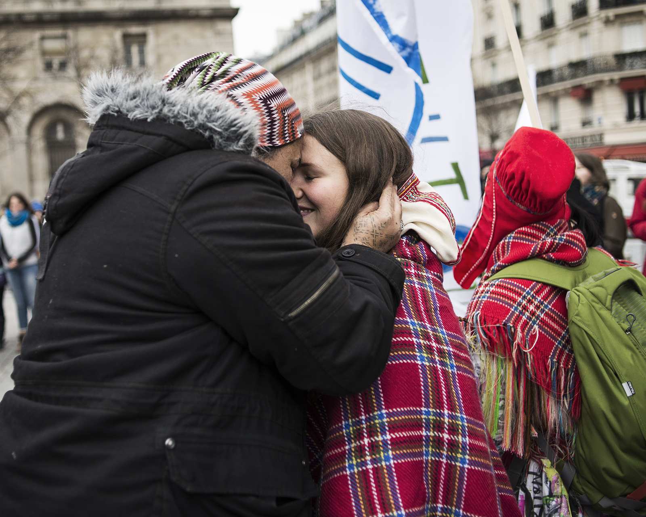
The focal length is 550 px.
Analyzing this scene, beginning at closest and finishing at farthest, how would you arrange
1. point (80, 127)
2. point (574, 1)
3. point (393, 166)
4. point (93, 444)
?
point (93, 444), point (393, 166), point (80, 127), point (574, 1)

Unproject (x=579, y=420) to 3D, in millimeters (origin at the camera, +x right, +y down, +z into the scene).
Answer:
(847, 534, 1826)

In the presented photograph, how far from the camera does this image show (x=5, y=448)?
1.11 m

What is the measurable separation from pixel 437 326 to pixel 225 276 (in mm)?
676

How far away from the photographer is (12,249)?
723 cm

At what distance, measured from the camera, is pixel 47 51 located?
85.8ft

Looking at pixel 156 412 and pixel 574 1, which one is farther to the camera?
pixel 574 1

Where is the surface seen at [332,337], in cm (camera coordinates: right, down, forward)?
(2, 16, 110)

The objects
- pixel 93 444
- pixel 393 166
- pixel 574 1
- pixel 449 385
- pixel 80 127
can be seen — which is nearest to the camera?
pixel 93 444

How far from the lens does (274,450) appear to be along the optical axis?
1144 mm

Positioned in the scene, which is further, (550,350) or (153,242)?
(550,350)

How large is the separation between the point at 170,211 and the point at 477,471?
964 mm

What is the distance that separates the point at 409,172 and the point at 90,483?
1.23 m

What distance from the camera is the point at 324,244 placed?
1692 mm

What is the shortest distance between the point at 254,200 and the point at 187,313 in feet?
0.88

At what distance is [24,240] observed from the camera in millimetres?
7250

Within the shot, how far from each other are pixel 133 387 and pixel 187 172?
1.41ft

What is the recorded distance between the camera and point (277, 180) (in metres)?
1.19

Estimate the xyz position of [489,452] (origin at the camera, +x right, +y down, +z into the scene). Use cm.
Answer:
(44, 51, 146)

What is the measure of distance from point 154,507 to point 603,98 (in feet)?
110

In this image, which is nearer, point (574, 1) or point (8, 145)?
point (8, 145)

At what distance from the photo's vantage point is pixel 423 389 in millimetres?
1378

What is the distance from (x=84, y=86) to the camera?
1.26 m
